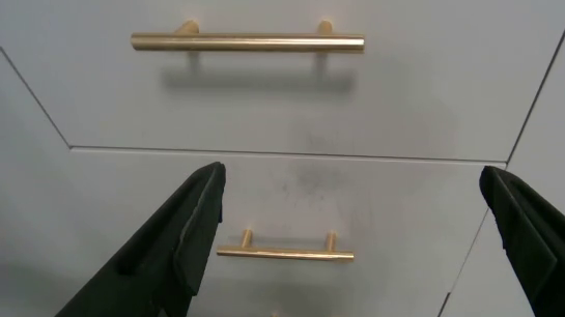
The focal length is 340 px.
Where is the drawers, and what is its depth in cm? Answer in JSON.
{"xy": [310, 120], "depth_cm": 27.7}
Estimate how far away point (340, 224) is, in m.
0.37
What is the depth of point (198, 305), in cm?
52.2
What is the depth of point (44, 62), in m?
0.25
